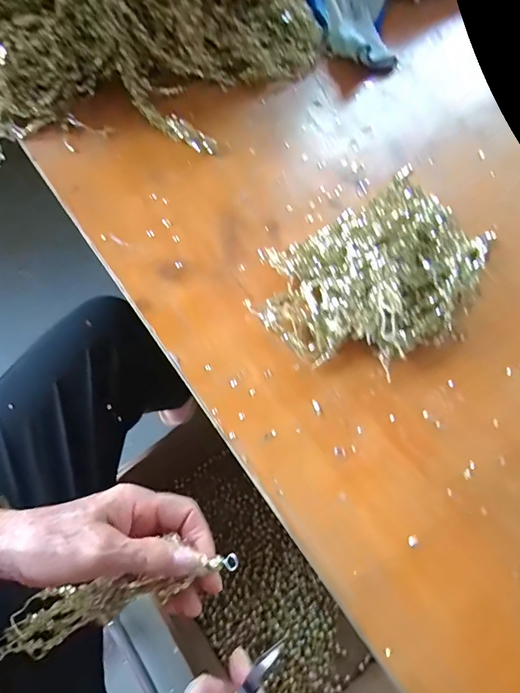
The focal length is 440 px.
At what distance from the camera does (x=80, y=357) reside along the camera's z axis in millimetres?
445

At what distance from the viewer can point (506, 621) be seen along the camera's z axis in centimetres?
30.8

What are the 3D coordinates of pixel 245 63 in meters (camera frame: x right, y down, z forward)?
(-0.017, -0.314, 0.507)

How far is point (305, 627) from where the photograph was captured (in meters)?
0.782

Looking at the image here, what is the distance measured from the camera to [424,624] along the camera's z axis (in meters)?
0.301

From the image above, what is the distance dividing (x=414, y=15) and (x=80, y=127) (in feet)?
1.539

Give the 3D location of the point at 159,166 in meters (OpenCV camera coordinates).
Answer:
(-0.103, -0.181, 0.451)

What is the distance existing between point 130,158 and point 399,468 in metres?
0.385

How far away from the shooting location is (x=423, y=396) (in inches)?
14.77

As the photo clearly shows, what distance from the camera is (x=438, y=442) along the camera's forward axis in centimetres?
36.1

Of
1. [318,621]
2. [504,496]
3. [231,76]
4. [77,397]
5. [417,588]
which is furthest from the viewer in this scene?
[318,621]

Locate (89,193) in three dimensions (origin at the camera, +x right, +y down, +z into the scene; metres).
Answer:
(-0.165, -0.146, 0.422)

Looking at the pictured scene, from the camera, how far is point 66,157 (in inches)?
17.59

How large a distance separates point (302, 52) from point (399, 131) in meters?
0.150

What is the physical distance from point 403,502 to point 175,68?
48.8cm

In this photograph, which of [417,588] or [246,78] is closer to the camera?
[417,588]

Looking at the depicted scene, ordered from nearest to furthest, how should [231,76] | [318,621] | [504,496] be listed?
[504,496], [231,76], [318,621]

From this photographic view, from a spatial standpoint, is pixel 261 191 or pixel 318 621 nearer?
pixel 261 191

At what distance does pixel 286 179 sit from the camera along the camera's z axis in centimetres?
46.6

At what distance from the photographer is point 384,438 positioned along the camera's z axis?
35.5cm

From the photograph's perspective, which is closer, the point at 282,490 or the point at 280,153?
the point at 282,490

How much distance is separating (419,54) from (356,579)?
604 mm

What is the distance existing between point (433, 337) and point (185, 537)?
0.253m
